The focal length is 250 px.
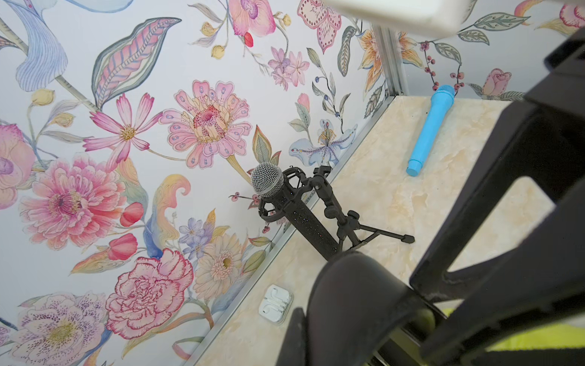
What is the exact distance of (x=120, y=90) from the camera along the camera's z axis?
0.37 metres

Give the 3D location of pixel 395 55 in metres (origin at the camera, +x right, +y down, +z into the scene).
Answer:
(0.283, -0.325, 0.678)

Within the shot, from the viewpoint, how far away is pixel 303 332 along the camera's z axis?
0.08 metres

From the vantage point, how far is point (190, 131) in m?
0.44

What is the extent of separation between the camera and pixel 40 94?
1.072ft

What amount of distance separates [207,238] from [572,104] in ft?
1.68

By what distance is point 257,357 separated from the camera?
1.474 ft

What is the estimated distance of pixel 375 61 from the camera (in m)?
0.68

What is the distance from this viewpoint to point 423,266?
0.324ft

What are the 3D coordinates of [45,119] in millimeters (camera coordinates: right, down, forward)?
(-303, -73, 334)

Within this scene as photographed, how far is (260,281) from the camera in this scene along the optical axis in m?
0.55

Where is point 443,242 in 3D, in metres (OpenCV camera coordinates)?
(0.059, 0.022, 0.093)

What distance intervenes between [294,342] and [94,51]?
0.42 meters

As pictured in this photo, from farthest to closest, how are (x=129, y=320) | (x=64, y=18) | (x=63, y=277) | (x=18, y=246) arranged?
(x=129, y=320) → (x=63, y=277) → (x=18, y=246) → (x=64, y=18)

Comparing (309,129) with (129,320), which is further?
(309,129)

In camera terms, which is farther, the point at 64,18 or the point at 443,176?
the point at 443,176

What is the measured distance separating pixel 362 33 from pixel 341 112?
0.610 ft

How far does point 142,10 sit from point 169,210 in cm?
27.6

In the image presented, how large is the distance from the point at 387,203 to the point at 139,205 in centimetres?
44.8

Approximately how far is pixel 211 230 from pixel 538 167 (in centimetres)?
49.5

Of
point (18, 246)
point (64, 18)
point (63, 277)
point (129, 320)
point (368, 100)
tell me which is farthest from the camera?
point (368, 100)

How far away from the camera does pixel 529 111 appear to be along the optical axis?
0.08 metres

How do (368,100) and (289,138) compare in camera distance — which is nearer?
(289,138)
